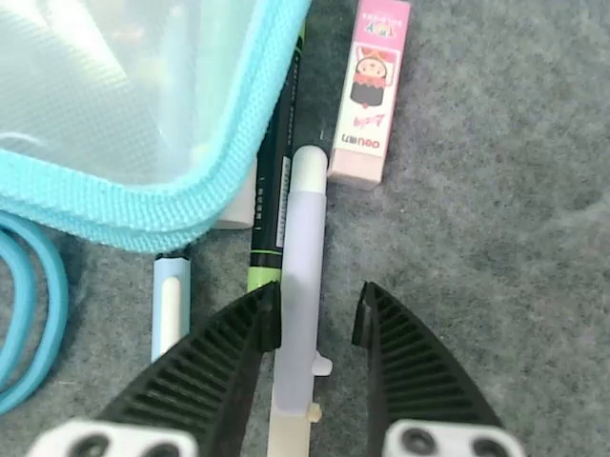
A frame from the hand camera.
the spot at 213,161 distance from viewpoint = 106 millimeters
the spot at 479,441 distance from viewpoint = 71 millimeters
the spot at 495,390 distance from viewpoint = 136 millimeters
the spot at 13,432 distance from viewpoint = 126 millimeters
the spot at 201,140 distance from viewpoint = 120 millimeters
